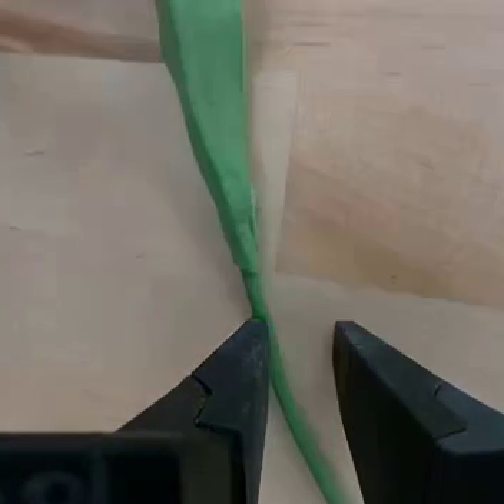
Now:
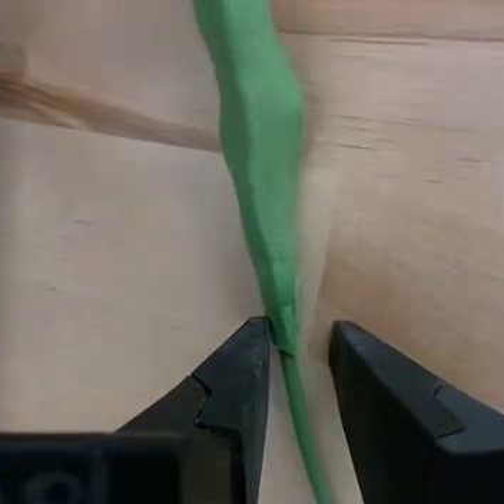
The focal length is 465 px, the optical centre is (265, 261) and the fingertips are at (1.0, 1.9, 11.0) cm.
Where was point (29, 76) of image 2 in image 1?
out of view
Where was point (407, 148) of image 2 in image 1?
[367, 40]
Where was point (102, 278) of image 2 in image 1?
[59, 213]
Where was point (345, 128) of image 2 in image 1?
[297, 23]
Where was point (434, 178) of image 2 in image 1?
[398, 70]
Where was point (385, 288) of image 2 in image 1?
[353, 192]
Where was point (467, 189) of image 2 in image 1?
[434, 79]
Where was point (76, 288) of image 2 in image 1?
[34, 226]
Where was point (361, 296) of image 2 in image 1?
[327, 202]
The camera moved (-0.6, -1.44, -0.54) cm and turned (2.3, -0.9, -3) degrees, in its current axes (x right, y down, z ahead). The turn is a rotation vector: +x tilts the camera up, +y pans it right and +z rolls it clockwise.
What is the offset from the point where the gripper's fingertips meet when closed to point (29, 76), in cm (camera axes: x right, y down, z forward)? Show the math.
Same point in image 1: out of view, so can't triangulate
Estimated depth ≈ 11.3 cm
Right of the camera = (x − centre x) × depth / focal length = (29 − 265) × 11.3 / 465 = -5.7 cm
Down from the camera = (y − centre y) × depth / focal length = (76 − 261) × 11.3 / 465 = -4.5 cm
Offset = (right, down, depth) − fingertips = (-5.7, -4.5, 11.3) − (1.0, 1.9, 11.0) = (-6.7, -6.4, 0.3) cm
Between the fingers? no
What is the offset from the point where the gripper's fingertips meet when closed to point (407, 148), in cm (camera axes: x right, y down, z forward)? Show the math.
Same point in image 1: (367, 40)
Lens distortion: small
With the camera's turn undone = (367, 40) rotated by (-2.3, 0.9, 3) degrees = (384, 67)
Shift in y = 67 − 148 = -81 px
Pixels from centre = 67 − 261 = -194 px
Depth = (focal length × move down − pixels from centre × move ahead) / shift = (465 × (-1.44) − (-194) × (-0.54)) / (-81) = (-669.6 − 104.76) / (-81) = -774.36 / (-81) = 9.6 cm
Right of the camera = (x − centre x) × depth / focal length = (407 − 265) × 9.6 / 465 = 2.9 cm
Down from the camera = (y − centre y) × depth / focal length = (148 − 261) × 9.6 / 465 = -2.3 cm
Offset = (right, down, depth) − fingertips = (2.9, -2.3, 9.6) − (1.0, 1.9, 11.0) = (1.9, -4.2, -1.4) cm
Between the fingers? no
